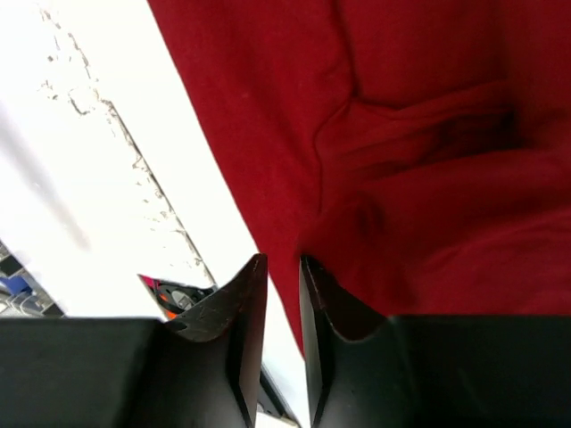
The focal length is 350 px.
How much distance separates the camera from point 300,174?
0.175 metres

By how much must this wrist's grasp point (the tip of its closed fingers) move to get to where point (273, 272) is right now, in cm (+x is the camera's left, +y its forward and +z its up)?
(0.6, 8.2, -1.9)

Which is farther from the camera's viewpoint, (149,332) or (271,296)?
(271,296)

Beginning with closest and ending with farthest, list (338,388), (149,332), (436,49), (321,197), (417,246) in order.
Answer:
(149,332), (338,388), (436,49), (417,246), (321,197)

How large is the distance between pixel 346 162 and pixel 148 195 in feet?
0.546

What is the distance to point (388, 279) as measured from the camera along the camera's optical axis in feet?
0.552

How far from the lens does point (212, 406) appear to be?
0.064 meters

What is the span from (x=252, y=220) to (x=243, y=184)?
0.083 feet

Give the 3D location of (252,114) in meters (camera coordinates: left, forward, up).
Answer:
(0.014, 0.168, 0.047)

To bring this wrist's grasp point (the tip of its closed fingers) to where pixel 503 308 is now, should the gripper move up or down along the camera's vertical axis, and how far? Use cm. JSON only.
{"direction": "down", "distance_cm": 2.2}

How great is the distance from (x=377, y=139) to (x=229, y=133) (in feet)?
0.251

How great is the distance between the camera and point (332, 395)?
0.078 metres

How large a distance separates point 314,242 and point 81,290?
18.62 inches

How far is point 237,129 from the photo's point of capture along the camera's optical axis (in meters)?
0.176

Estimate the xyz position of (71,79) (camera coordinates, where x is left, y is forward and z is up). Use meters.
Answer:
(0.139, 0.229, 0.088)

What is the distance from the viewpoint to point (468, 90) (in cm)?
11.9

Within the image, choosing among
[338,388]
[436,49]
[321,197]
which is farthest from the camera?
[321,197]

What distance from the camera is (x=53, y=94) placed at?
0.248 m

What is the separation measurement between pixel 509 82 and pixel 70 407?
136mm

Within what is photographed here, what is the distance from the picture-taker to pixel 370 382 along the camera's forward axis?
0.050 m

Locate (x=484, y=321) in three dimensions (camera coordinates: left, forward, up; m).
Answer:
(-0.020, 0.034, -0.011)

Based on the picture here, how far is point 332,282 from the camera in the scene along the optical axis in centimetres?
10.8

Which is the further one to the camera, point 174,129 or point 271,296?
point 271,296

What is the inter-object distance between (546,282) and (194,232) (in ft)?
0.692

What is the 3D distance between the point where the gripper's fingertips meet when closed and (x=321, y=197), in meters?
0.043

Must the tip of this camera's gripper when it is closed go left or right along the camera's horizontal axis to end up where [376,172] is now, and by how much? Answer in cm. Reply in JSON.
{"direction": "right", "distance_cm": 4.1}

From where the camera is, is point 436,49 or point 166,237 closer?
point 436,49
